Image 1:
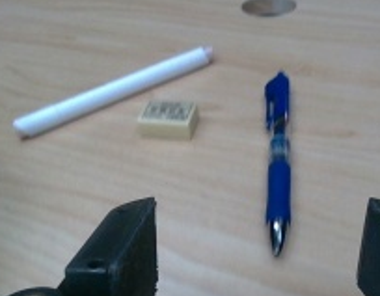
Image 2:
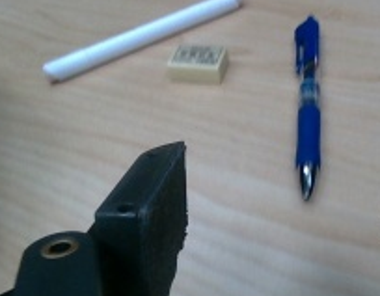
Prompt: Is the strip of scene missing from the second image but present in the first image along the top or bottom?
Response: top

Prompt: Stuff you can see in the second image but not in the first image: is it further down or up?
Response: down

